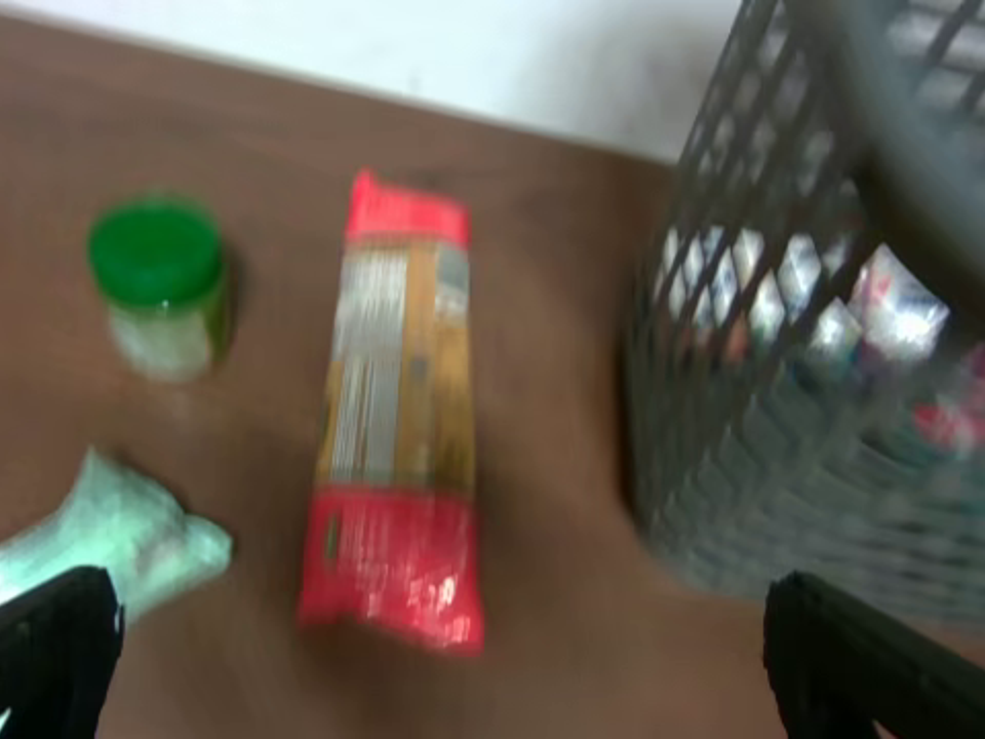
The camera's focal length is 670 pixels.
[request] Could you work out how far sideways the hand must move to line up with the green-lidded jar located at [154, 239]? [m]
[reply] left by 0.149 m
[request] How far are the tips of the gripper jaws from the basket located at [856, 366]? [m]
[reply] around 0.171 m
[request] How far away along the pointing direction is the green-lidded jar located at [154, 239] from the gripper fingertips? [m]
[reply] around 0.272 m
